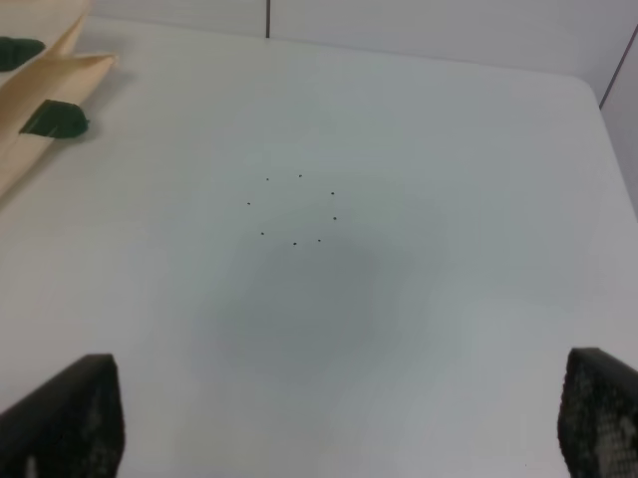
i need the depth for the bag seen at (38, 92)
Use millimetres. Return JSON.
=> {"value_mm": 561}
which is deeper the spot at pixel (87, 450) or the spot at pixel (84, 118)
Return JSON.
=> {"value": "spot at pixel (84, 118)"}
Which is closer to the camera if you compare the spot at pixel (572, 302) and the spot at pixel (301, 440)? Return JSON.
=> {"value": "spot at pixel (301, 440)"}
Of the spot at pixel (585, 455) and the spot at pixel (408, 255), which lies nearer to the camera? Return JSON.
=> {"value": "spot at pixel (585, 455)"}
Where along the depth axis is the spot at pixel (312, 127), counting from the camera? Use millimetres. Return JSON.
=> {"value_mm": 593}
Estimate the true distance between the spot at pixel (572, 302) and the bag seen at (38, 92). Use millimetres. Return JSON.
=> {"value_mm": 496}
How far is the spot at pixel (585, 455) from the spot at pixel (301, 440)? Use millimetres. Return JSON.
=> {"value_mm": 294}
